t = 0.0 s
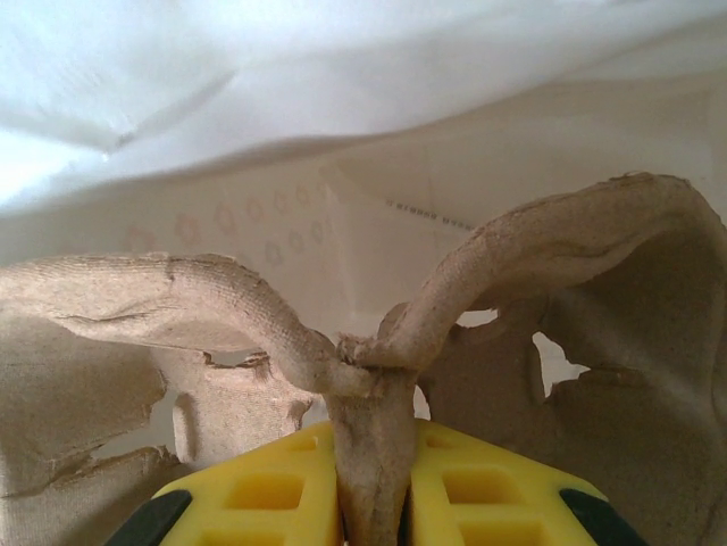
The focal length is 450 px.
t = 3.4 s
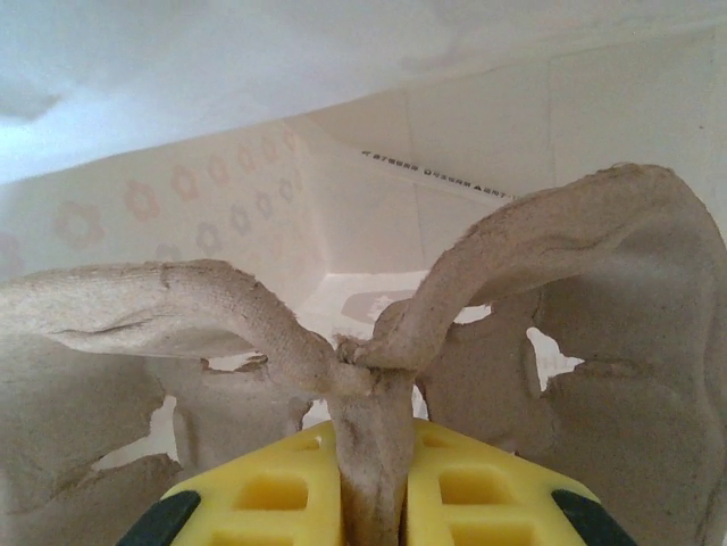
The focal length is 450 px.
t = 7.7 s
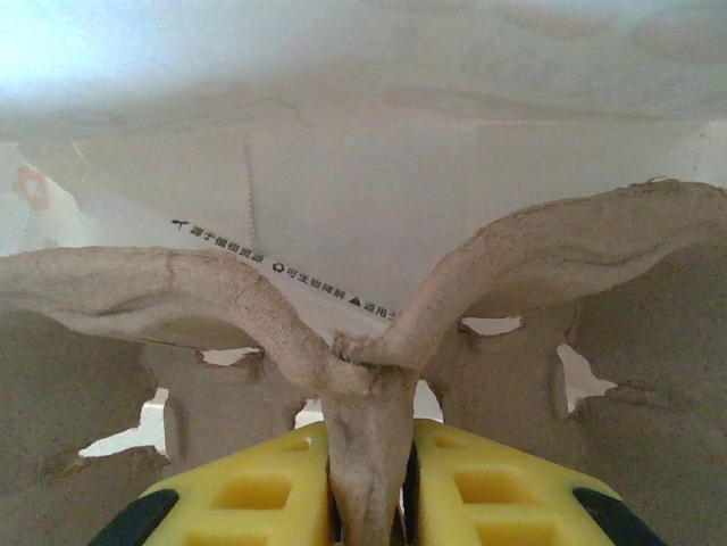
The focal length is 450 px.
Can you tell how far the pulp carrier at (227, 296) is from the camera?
0.071 metres
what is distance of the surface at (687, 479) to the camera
0.112 metres
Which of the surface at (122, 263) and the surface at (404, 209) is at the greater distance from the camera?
The surface at (404, 209)
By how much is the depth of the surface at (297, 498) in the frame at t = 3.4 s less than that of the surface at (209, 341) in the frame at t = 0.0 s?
0.027 metres
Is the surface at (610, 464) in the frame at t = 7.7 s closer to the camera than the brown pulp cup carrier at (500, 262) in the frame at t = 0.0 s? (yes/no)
No
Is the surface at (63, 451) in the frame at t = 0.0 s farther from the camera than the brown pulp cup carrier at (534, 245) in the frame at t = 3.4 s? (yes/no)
Yes
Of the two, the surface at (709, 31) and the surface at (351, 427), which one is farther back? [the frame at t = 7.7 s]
The surface at (709, 31)
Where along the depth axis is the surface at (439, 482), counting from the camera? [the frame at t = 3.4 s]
0.067 metres
